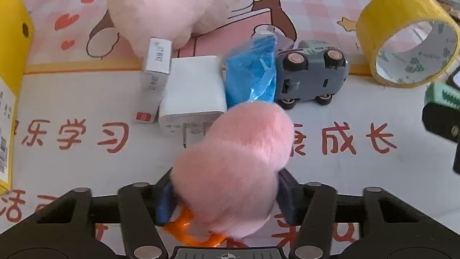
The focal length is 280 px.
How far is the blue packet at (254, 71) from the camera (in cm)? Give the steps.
Physical span ≈ 3.3 cm
Endpoints: (224, 71), (276, 71)
Apparent span = 276 - 224 = 52 px
Distance = focal length * physical span / apparent span = 280 * 3.3 / 52 = 17.8 cm
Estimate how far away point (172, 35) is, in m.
0.202
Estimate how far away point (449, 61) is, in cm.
18.0
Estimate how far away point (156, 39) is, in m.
0.161
